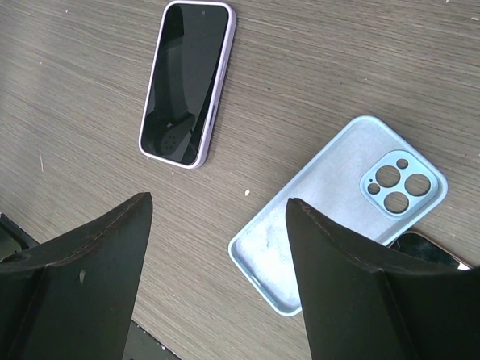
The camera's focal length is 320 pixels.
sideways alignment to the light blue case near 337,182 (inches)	3.6 right
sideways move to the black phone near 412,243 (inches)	5.5 right
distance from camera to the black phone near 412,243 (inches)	8.8
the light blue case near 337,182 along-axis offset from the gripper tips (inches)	2.7
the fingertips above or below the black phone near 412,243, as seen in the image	above
